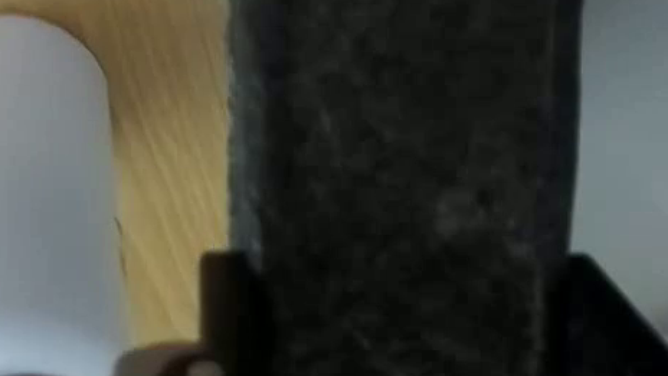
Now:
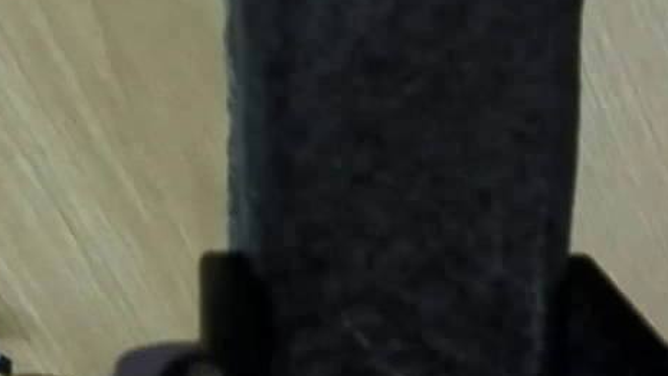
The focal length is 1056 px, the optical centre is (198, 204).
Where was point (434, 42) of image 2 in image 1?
moved
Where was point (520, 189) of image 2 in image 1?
moved
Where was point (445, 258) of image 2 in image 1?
moved
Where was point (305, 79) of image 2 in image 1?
moved
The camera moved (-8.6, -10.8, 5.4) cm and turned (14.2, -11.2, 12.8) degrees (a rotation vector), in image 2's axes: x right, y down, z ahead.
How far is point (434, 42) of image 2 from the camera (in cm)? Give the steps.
Match in image 1: it moved, so can't triangulate
Estimated depth ≈ 15.2 cm
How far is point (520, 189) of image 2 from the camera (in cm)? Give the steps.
Match in image 1: it moved, so can't triangulate
Estimated depth ≈ 15.4 cm
